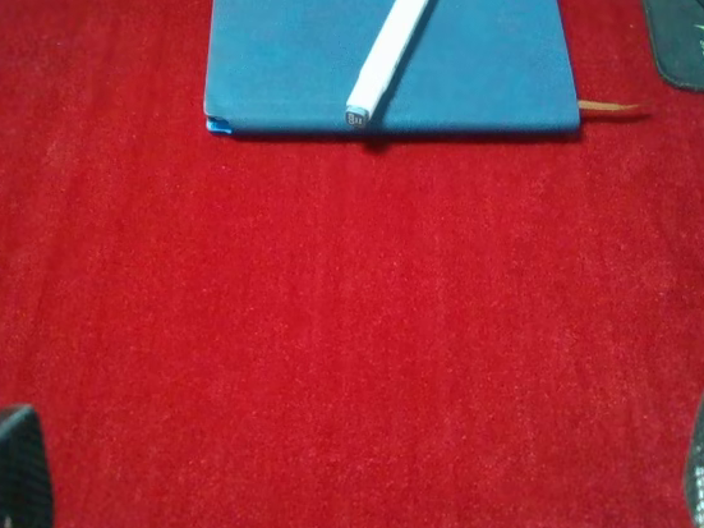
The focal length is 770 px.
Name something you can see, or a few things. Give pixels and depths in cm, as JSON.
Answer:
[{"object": "notebook", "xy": [293, 41], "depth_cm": 46.0}, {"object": "pen", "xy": [396, 32], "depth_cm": 44.6}]

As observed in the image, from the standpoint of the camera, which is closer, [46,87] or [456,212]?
[456,212]

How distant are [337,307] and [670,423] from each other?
0.164 m

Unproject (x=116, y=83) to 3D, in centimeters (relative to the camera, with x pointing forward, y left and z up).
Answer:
(46.2, 14.0, 10.8)

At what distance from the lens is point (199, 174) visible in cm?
43.0

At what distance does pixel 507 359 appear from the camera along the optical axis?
0.380 meters

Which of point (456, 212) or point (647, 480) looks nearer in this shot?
point (647, 480)

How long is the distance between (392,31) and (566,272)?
0.168m

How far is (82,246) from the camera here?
404 millimetres

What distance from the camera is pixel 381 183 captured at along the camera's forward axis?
431 millimetres

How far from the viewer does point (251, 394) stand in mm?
366

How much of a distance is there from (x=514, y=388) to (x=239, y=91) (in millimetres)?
221

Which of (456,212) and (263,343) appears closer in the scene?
(263,343)

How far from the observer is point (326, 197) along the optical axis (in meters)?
0.425

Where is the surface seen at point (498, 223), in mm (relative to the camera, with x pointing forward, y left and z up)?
(420, -79, 22)

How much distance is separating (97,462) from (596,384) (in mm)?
233

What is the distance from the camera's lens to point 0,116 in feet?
1.462

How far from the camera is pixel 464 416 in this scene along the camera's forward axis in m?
0.365
